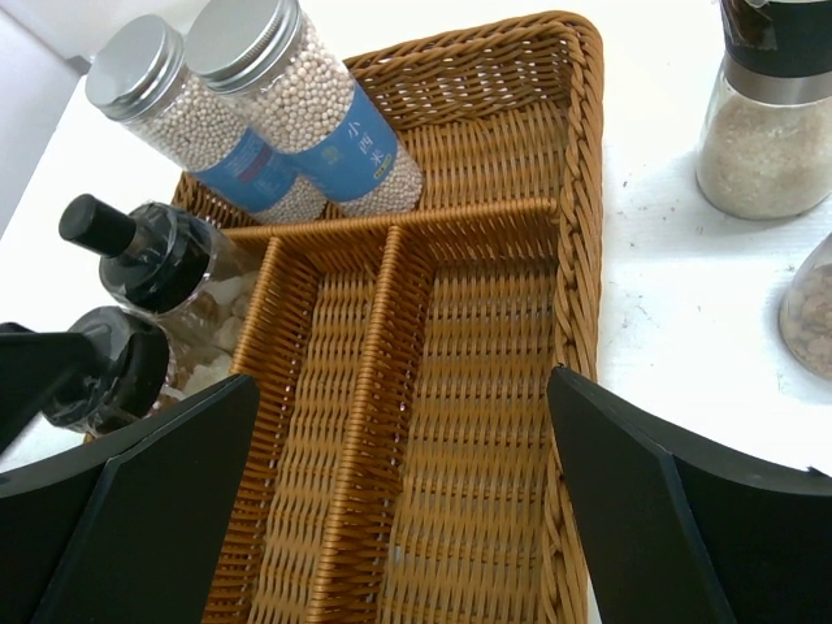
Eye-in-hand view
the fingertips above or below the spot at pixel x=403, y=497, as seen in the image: above
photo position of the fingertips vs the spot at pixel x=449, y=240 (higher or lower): lower
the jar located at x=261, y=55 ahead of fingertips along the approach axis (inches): 5.8
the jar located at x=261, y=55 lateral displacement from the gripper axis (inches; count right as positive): -2.4
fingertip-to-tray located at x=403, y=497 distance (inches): 5.6
